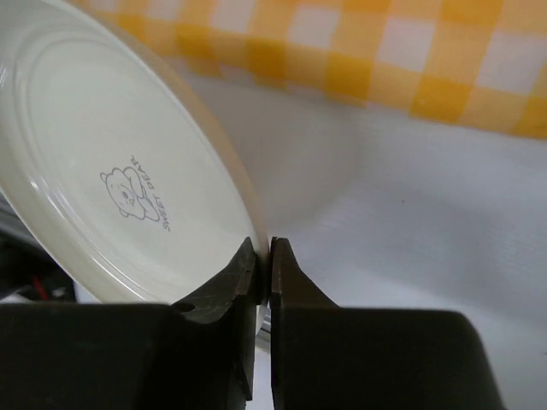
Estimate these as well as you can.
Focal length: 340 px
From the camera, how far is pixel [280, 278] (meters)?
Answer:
0.096m.
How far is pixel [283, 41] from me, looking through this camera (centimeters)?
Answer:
Maybe 19.9cm.
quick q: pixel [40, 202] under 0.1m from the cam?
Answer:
no
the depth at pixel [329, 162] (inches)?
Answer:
It's 9.4in away.
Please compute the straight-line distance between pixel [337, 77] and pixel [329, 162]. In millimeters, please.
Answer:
It's about 61mm.
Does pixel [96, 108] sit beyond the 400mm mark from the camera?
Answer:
no
